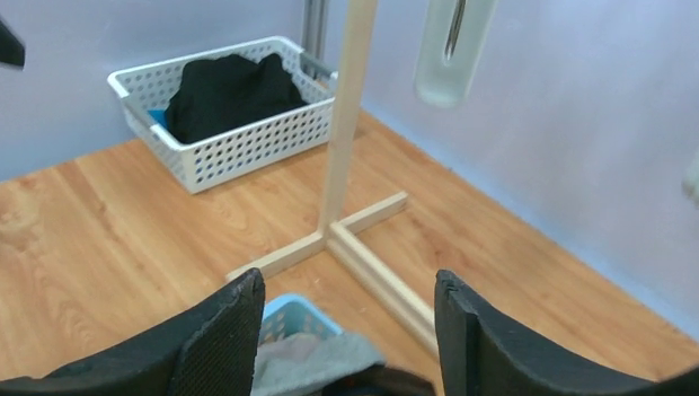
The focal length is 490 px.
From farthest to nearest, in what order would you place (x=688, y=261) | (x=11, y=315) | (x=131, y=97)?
1. (x=131, y=97)
2. (x=688, y=261)
3. (x=11, y=315)

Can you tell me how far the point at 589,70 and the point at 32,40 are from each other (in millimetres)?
672

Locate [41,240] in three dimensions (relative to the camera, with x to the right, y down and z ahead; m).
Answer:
(-0.349, 0.049, 0.560)

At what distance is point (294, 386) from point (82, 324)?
27.6 centimetres

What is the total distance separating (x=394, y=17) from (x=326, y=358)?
563 millimetres

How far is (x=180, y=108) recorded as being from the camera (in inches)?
26.53

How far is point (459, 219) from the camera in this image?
2.229ft

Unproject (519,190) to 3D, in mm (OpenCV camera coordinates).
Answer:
(250, -11, 703)

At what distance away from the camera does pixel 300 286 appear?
56.0 cm

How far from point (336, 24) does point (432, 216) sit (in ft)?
1.312

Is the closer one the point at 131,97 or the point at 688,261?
the point at 688,261

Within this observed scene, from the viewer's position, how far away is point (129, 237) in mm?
580

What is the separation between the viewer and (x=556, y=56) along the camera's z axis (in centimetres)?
59.7

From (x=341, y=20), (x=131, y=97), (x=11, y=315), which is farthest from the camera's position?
(x=341, y=20)

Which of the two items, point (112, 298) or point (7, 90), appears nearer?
point (112, 298)

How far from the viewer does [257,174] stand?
2.280ft

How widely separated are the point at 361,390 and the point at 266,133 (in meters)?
0.404

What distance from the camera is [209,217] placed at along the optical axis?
62.1 centimetres

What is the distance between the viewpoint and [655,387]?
0.130ft

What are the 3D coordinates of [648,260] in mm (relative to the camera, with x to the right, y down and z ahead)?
(383, 79, 597)

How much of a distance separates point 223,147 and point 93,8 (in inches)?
9.47

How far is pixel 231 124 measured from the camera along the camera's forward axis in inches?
25.89

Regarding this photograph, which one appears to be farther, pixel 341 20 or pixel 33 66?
pixel 341 20
